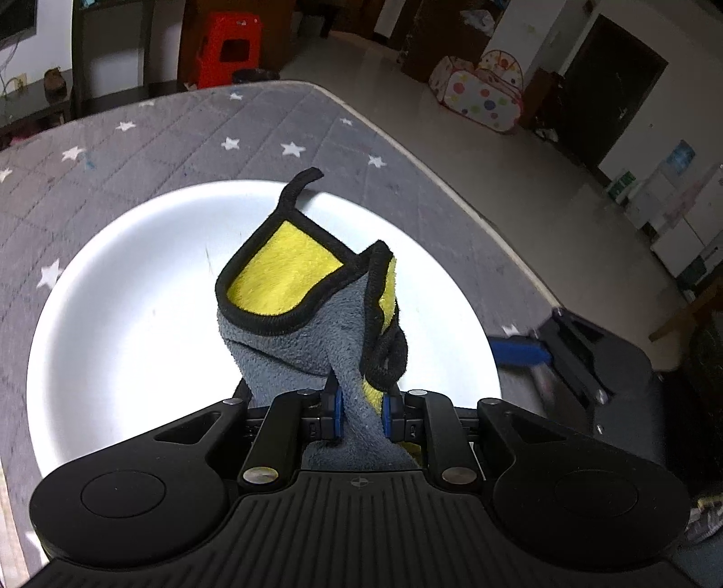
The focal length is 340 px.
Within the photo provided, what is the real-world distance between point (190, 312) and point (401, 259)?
12.7 cm

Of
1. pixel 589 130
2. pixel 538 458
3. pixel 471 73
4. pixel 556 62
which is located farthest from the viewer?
pixel 589 130

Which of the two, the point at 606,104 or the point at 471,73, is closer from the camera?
the point at 471,73

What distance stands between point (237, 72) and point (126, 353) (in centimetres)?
173.4

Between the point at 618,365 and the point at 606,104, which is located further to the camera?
the point at 606,104

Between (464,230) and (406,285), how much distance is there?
140 mm

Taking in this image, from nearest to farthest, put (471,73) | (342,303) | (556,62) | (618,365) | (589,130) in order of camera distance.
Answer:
(342,303)
(618,365)
(471,73)
(556,62)
(589,130)

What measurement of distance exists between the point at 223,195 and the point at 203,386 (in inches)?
4.35

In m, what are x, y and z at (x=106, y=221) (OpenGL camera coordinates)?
(-0.183, 0.054, -0.190)

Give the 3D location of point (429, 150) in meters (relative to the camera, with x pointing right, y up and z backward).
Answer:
(0.442, 0.906, -1.935)

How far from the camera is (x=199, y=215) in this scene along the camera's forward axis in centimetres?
18.0

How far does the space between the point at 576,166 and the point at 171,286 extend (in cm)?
439.2

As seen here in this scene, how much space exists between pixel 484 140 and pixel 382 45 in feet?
8.36

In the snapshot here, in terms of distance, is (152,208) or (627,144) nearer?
(152,208)

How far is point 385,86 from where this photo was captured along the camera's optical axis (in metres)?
2.50

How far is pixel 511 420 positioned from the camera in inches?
3.22

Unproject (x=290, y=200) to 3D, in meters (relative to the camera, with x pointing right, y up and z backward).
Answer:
(-0.040, 0.057, -0.192)

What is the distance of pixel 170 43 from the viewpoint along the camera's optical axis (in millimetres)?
1314

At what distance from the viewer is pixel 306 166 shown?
0.29m

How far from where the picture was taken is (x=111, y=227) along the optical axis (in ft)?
0.47

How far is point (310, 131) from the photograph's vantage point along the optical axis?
0.34 metres

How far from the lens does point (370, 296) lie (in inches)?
5.10

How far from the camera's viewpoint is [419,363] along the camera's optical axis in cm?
18.8
